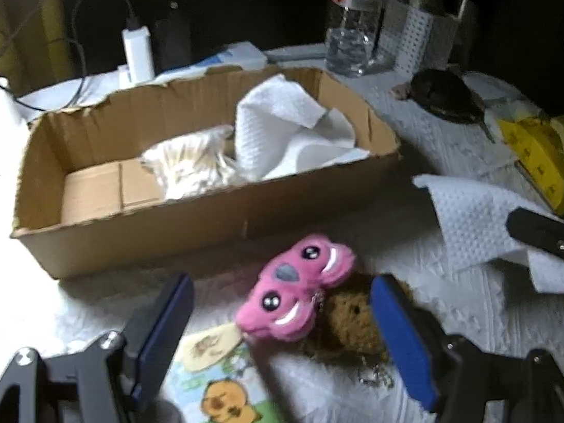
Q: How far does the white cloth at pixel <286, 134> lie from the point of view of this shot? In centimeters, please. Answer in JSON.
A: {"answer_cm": 26.3}
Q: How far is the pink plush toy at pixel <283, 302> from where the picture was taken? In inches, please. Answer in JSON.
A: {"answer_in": 6.3}
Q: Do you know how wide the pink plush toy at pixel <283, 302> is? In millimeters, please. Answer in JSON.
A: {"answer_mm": 38}
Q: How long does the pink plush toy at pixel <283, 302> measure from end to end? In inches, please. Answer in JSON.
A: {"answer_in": 2.7}
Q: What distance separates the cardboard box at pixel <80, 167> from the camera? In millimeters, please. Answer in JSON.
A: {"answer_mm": 246}
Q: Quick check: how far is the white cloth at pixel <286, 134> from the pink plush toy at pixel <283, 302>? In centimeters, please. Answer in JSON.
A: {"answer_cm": 15.0}
